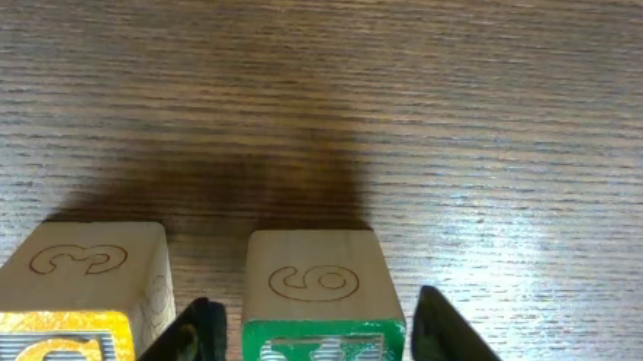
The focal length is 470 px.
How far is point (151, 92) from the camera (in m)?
0.097
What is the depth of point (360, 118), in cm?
10.2
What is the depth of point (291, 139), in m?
0.102
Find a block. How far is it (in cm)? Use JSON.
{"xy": [322, 334], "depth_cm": 8.3}
